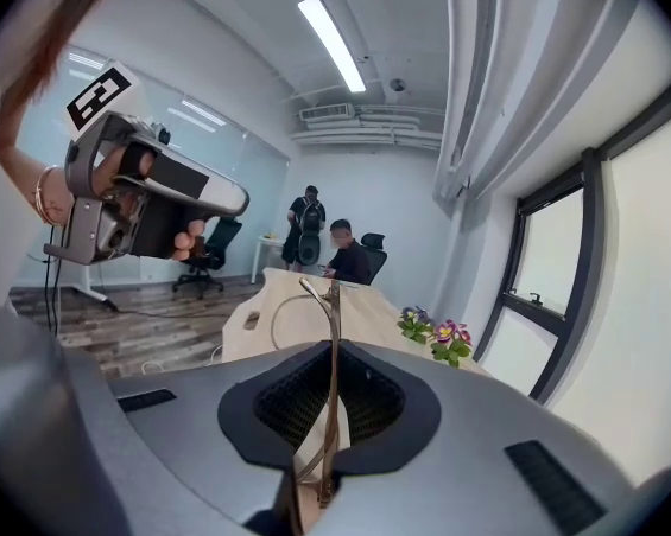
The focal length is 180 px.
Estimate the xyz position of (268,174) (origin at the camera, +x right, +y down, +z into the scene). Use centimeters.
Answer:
(-120.2, -166.8, 286.9)

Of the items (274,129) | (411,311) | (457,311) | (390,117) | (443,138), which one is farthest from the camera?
(274,129)

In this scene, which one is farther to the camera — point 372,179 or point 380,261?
point 372,179

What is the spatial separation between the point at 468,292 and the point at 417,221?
140.6 cm

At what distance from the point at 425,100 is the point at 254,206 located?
10.357 feet

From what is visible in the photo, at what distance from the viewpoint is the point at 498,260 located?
124.3cm

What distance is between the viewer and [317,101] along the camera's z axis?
7.882 feet

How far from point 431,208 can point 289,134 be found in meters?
2.893

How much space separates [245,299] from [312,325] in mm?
1952

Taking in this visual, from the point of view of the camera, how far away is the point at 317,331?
0.523m

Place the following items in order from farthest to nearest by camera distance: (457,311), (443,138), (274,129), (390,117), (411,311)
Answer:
(274,129), (390,117), (457,311), (443,138), (411,311)

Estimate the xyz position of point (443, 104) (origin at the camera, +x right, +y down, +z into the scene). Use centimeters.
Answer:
(149.1, -218.7, 165.7)

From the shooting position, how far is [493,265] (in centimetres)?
126.4

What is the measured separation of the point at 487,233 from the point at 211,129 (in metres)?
3.437

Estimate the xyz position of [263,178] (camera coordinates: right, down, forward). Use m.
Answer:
(-1.273, -1.558, 2.787)

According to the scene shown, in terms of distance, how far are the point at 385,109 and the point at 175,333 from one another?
3.619 metres

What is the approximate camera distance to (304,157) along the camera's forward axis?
3.236m

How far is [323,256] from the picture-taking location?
3149mm

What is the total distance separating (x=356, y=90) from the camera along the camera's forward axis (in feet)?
4.910

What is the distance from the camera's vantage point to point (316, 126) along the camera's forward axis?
8.142 ft

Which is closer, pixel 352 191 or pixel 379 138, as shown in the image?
pixel 379 138

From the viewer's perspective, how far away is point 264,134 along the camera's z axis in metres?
2.421
